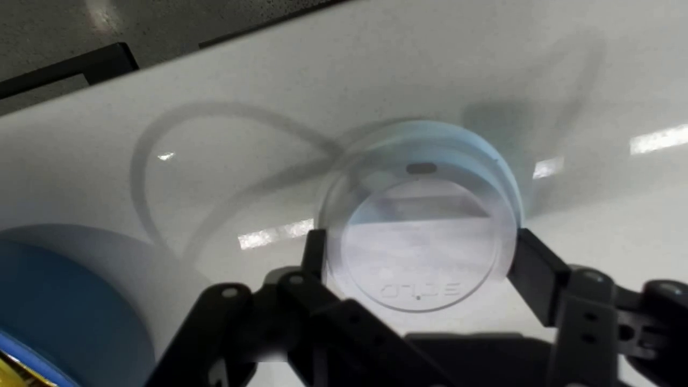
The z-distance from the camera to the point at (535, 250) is 5.6 inches.
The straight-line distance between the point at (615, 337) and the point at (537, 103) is 3.7 inches.
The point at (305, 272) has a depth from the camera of 4.9 inches.
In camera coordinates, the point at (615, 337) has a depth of 3.4 inches.
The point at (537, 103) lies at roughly 6.0 inches from the camera.
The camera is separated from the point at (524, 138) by 6.2 inches.
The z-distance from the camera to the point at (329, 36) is 5.7 inches.
